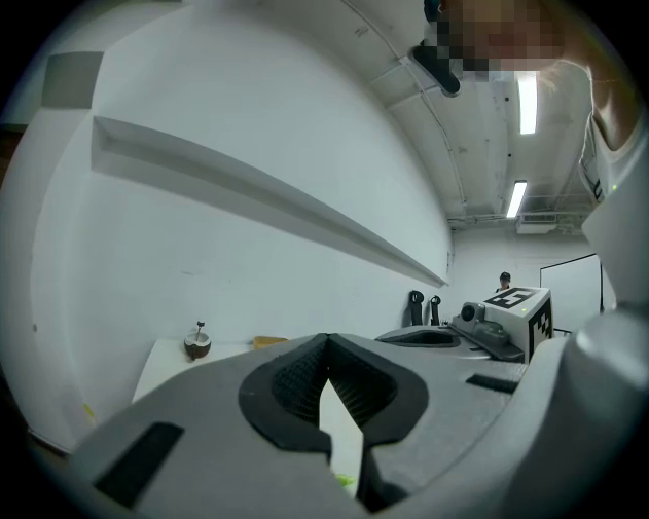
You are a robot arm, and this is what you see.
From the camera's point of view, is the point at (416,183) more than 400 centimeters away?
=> No.
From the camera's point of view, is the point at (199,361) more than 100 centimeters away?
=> No.
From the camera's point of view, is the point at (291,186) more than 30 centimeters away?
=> Yes.
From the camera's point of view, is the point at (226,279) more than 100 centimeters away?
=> No.
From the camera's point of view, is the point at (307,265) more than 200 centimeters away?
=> No.
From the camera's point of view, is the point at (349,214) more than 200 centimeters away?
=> No.
